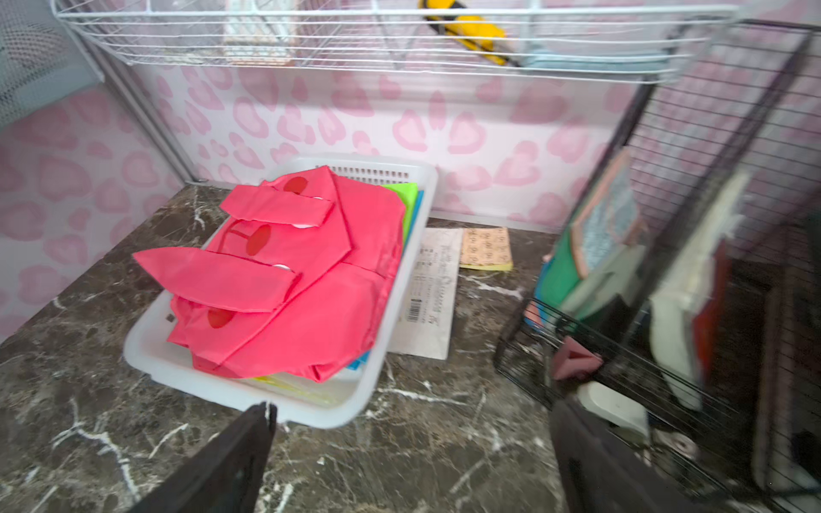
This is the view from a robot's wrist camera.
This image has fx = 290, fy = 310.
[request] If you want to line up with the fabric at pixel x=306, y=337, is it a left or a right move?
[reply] left
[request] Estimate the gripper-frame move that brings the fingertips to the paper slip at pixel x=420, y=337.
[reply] 0.015 m right / 0.161 m down / 0.222 m forward.
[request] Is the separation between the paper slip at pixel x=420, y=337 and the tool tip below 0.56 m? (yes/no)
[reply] Yes.
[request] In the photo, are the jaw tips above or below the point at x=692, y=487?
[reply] Above.
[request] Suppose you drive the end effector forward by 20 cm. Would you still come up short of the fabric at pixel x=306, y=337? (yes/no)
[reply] No.
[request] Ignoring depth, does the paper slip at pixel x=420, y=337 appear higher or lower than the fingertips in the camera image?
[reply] Higher.
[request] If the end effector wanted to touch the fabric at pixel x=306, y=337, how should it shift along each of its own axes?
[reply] 0.097 m left / 0.097 m down / 0.148 m forward.
